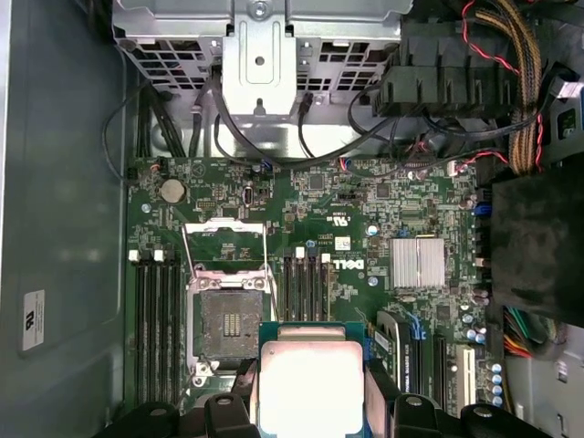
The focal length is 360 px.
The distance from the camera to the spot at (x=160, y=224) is 12.2 inches.
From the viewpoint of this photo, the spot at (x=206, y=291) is 12.0 inches away.
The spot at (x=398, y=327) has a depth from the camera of 9.7 inches.
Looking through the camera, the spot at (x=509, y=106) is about 9.9 inches away.
